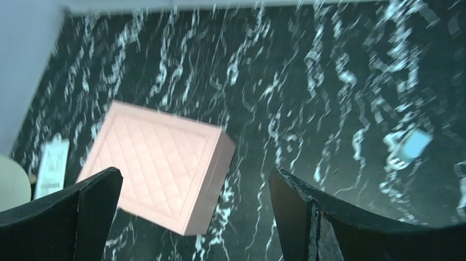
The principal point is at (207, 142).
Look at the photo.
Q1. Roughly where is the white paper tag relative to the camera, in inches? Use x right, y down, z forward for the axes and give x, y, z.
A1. [-14.6, 1.9, 25.1]

